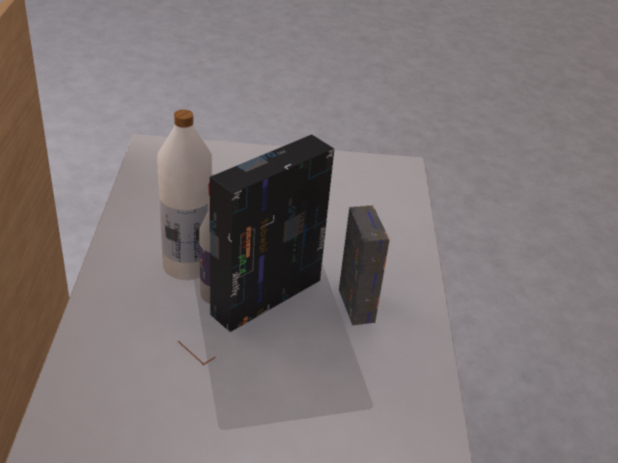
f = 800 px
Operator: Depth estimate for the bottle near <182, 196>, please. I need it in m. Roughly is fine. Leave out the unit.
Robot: 1.3
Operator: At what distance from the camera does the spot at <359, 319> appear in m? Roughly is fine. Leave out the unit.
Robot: 1.4
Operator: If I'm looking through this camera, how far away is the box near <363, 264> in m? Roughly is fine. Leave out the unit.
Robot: 1.3
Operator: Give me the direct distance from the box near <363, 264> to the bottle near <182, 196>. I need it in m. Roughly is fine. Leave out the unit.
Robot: 0.3
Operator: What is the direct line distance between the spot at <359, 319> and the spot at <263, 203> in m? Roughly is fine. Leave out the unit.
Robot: 0.3
